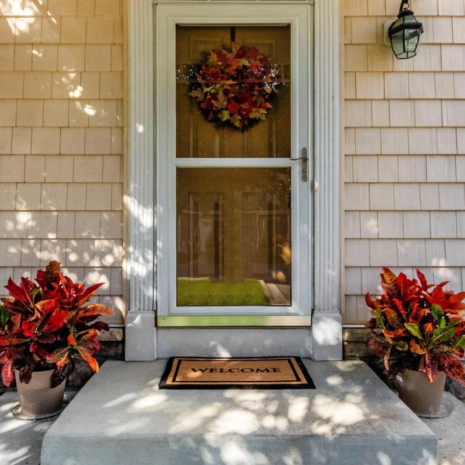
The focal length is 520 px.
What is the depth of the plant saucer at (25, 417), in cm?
251.0
